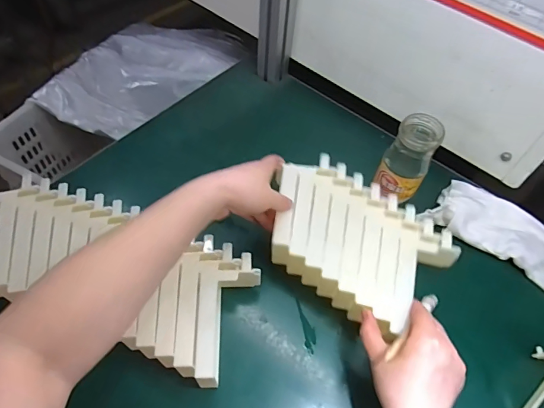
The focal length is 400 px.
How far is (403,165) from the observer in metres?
0.548

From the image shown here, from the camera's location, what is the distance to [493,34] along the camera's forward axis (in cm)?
49.7

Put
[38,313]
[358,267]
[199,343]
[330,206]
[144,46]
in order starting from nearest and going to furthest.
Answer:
[38,313], [199,343], [358,267], [330,206], [144,46]

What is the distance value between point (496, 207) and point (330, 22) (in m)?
0.369

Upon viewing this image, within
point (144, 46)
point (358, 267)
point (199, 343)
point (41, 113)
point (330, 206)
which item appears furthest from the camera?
point (144, 46)

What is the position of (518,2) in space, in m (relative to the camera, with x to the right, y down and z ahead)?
(0.264, -0.214, 0.460)

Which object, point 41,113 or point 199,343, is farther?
point 41,113

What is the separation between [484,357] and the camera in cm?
46.7

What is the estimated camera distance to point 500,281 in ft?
1.719

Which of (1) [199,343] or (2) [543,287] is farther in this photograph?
(2) [543,287]

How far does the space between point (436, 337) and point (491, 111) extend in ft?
1.100

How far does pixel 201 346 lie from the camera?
0.401 m

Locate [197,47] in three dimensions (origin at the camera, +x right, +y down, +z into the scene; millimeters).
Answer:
(-180, -370, 989)

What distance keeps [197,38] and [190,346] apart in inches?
31.63

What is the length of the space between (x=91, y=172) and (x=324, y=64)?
0.410m

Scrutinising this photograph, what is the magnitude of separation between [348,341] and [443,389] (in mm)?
133

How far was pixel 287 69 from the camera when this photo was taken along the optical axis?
28.72 inches

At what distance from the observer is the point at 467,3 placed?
19.50 inches

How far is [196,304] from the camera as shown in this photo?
42.8cm

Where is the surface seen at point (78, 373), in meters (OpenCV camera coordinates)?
(-0.154, 0.134, 0.296)

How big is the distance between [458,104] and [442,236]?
20.3 centimetres

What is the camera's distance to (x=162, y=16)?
1.964 meters

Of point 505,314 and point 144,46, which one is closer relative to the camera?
point 505,314
